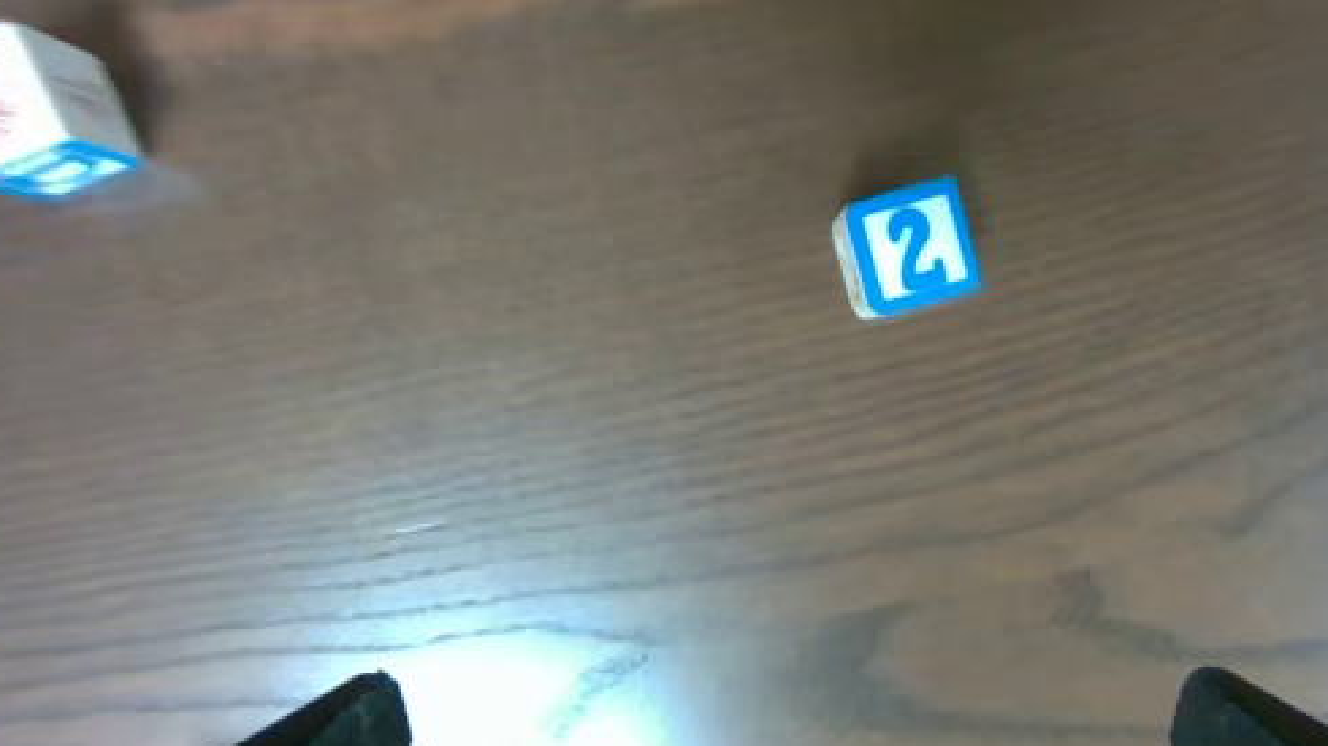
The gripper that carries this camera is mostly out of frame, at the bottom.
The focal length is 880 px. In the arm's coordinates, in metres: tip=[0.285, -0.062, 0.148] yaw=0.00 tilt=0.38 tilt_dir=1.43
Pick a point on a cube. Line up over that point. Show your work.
Cube: at (23, 115)
Spot straight below the gripper: (748, 510)
Offset right in the picture ≈ -0.177 m
Offset up in the picture ≈ 0.101 m
Picture right, in the arm's axes = (cos(yaw), sin(yaw)) = (cos(0.00), sin(0.00)) = (1.000, 0.000)
Picture up, in the arm's axes = (-sin(yaw), cos(yaw)) = (0.000, 1.000)
Move = offset right × picture right + offset up × picture up = -0.177 × (1.000, 0.000) + 0.101 × (0.000, 1.000) = (-0.177, 0.101) m
Target = tip + move = (0.285, -0.062) + (-0.177, 0.101) = (0.108, 0.039) m
Length of the move = √((-0.177)² + 0.101²) = 0.204 m
Lined up to begin with (within 0.02 m)? 0.204 ≥ 0.02, so no
